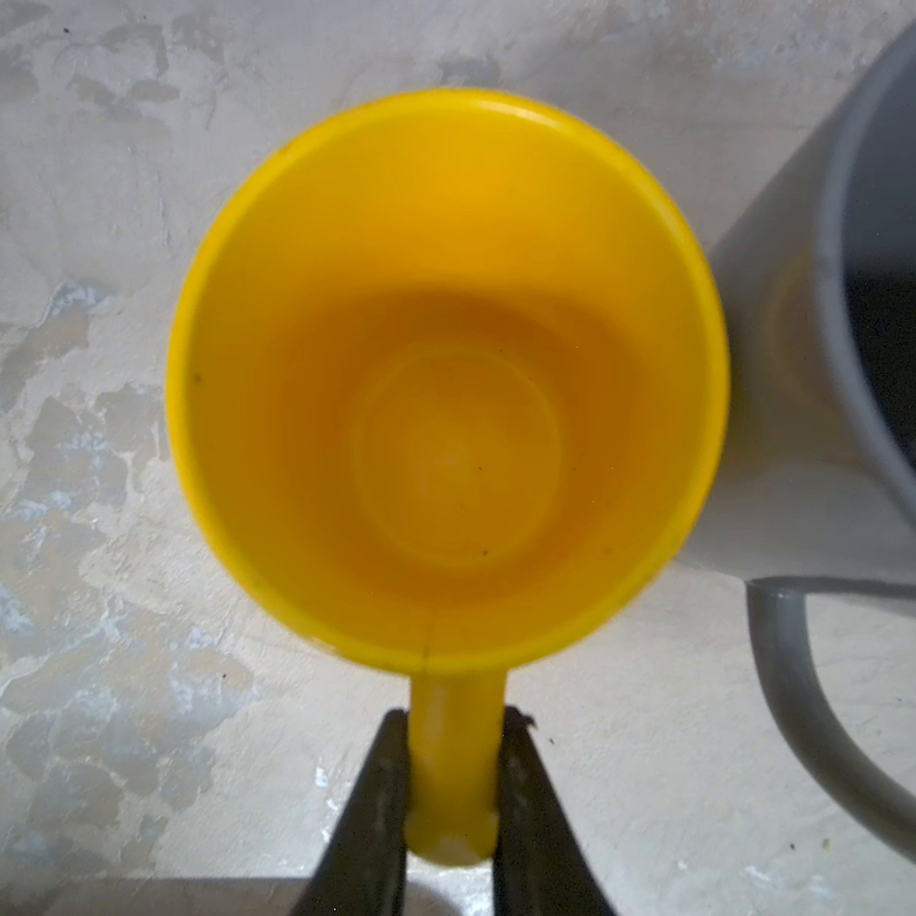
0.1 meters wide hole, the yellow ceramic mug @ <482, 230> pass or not yes
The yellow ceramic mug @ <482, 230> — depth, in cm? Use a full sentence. Relative to the camera, the yellow ceramic mug @ <482, 230> sits at a depth of 10.1 centimeters.
